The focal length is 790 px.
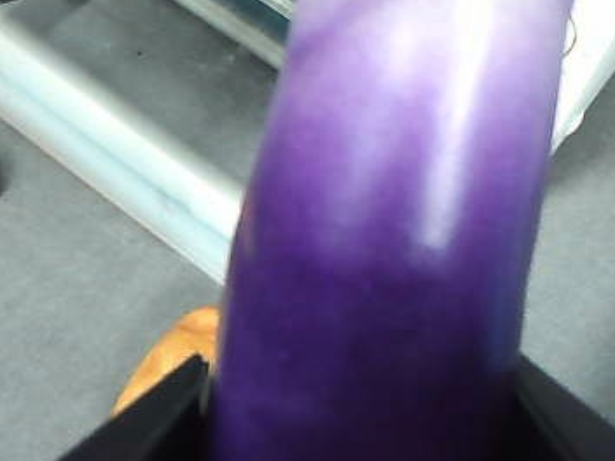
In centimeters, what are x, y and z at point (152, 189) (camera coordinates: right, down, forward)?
(-9.4, -2.5, 48.4)

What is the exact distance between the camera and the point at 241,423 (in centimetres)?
8.8

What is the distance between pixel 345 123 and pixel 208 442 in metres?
0.04

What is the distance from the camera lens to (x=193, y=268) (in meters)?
0.46

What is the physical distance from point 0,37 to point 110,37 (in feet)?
0.23

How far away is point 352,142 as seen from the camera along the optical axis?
8.2 centimetres

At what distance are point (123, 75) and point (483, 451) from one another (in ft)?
1.54

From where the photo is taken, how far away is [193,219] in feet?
1.56

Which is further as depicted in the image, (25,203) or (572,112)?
(25,203)

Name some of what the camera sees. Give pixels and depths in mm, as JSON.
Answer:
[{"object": "eggplant", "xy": [404, 245], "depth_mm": 81}]

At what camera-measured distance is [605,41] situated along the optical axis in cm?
34.0

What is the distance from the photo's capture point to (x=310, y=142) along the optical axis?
0.08 metres

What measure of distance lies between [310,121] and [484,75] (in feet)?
0.06

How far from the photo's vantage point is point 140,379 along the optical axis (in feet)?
1.27

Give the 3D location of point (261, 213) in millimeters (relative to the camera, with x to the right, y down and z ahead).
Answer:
(-5, -2, 87)

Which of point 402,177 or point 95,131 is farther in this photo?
point 95,131

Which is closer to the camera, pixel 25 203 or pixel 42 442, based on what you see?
pixel 42 442

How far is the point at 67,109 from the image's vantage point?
505 millimetres
